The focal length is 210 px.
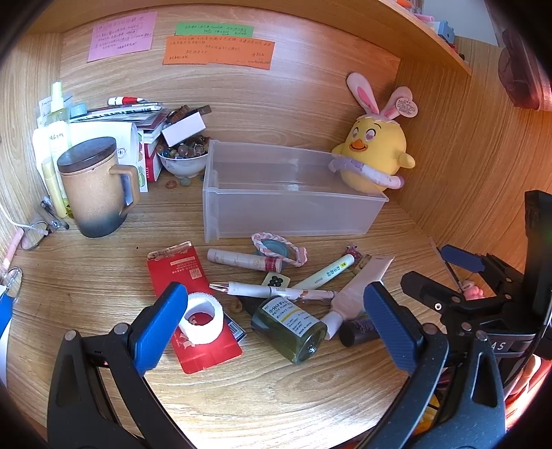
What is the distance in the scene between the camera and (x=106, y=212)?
0.204 m

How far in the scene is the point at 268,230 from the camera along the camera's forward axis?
0.274 m

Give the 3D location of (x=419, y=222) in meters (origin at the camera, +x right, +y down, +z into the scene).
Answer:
(0.317, -0.002, 0.392)

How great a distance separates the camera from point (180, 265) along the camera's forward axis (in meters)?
0.192

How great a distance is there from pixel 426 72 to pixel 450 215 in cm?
32.3

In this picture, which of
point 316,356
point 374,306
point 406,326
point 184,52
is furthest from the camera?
point 184,52

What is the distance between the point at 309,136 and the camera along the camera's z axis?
1.504 feet

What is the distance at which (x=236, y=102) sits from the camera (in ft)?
1.207

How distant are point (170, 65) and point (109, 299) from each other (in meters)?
0.393

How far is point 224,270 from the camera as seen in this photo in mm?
229

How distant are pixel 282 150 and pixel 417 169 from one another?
0.996ft

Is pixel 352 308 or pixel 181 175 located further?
pixel 181 175

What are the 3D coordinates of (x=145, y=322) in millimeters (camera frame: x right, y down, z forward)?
(-54, 41, 68)

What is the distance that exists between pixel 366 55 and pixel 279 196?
1.386 ft

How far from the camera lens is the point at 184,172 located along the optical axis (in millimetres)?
337

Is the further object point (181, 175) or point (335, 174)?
point (335, 174)

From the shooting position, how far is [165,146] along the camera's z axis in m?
0.314

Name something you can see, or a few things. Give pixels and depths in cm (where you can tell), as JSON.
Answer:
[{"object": "clear bin", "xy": [293, 210]}, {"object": "green bottle", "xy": [288, 327], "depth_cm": 14.2}]
